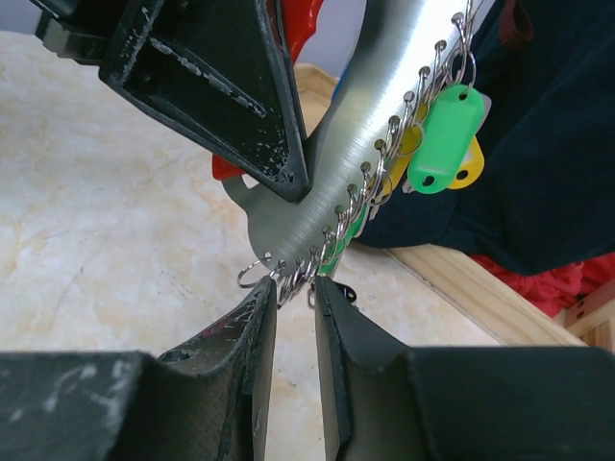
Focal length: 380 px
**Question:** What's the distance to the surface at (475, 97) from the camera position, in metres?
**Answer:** 0.145 meters

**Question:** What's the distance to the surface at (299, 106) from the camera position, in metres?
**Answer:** 0.153 meters

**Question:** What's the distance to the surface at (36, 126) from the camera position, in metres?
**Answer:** 0.377 meters

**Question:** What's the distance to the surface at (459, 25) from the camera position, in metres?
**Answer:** 0.134 meters

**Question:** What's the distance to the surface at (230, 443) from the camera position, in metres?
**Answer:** 0.063 meters

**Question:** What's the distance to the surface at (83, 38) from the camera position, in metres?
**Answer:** 0.120 meters

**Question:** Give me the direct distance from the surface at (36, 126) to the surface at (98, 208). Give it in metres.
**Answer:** 0.131 meters

